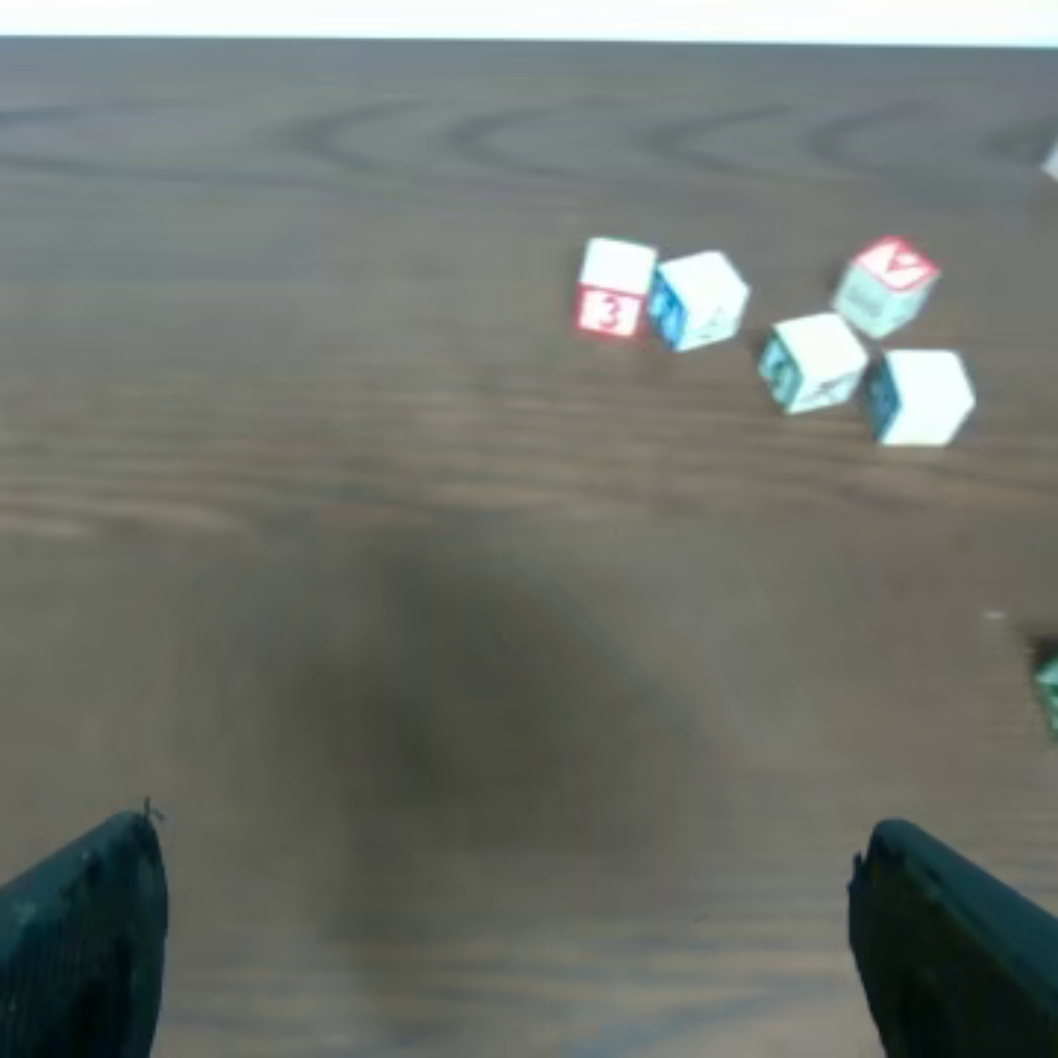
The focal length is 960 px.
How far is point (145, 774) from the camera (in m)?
0.326
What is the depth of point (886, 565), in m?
0.387
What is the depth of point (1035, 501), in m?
0.408
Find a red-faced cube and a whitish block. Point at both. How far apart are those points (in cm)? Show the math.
Red-faced cube: pixel (618, 263), depth: about 42.9 cm
Whitish block: pixel (921, 380), depth: about 40.1 cm
Offset across the image: about 13.7 cm
Depth offset = 42.9 - 40.1 = 2.8 cm
Total distance = sqrt(offset across the image^2 + depth offset^2) = sqrt(13.7^2 + 2.8^2) = 14.0 cm
